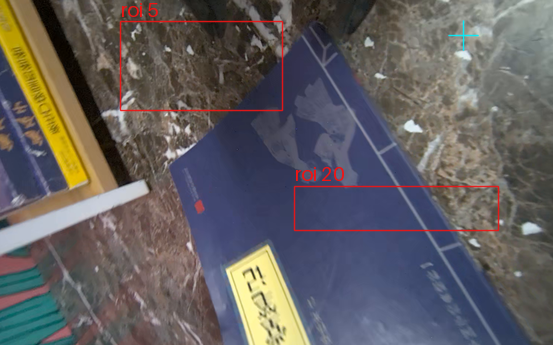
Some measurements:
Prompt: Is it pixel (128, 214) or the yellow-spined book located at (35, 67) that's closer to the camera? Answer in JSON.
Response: {"answer": "yellow-spined book located at (35, 67)"}

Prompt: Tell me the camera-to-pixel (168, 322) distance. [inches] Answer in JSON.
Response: {"answer_in": 11}

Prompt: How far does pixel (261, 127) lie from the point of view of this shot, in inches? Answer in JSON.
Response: {"answer_in": 6}

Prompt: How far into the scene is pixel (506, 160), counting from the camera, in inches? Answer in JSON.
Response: {"answer_in": 4}

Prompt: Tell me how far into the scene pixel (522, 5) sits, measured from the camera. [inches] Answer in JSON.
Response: {"answer_in": 4}

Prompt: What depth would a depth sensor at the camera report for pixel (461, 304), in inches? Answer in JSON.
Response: {"answer_in": 4}

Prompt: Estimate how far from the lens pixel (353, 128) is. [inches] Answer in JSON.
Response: {"answer_in": 5}

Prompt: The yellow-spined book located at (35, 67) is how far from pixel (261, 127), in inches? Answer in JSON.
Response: {"answer_in": 7}

